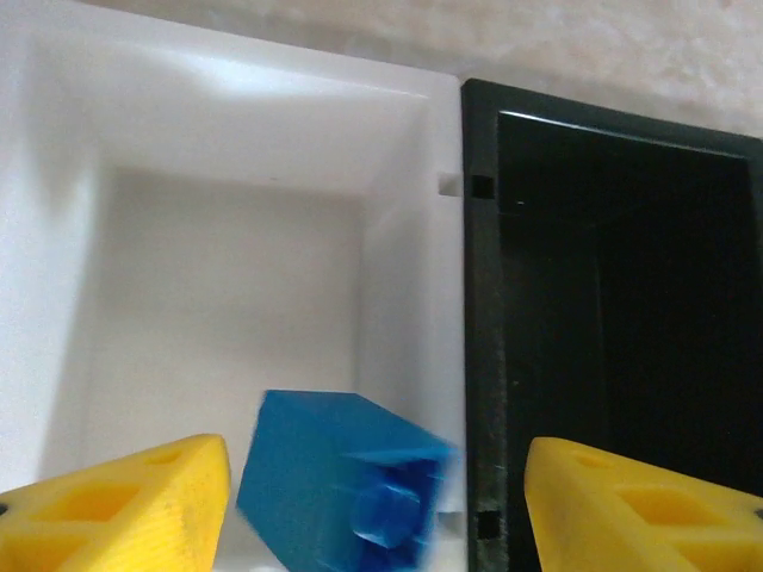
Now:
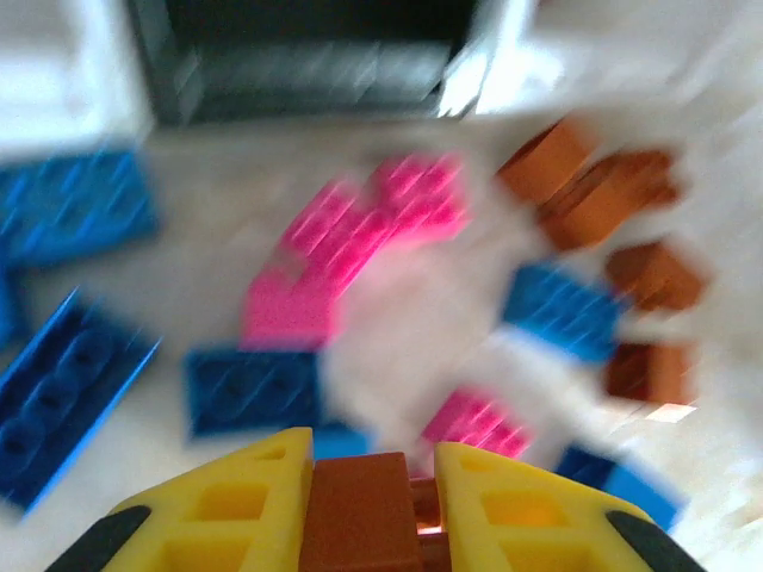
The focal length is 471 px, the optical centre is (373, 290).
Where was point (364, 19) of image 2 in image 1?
out of view
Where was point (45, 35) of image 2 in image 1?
out of view
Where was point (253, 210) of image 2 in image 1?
out of view
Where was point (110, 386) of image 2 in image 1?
out of view
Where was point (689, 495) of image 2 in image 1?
out of view
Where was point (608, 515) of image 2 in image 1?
on the gripper
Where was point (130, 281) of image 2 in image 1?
out of view
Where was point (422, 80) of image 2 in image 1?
out of view
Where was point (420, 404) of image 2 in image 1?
out of view
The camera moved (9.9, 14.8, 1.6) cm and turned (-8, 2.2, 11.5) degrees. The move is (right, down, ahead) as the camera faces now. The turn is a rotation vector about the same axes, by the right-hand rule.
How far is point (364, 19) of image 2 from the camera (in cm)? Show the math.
Same point in image 1: out of view, so can't triangulate
Depth by eye ≈ 15.5 cm
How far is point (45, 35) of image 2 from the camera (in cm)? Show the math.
Same point in image 1: out of view, so can't triangulate
Depth by eye ≈ 13.2 cm
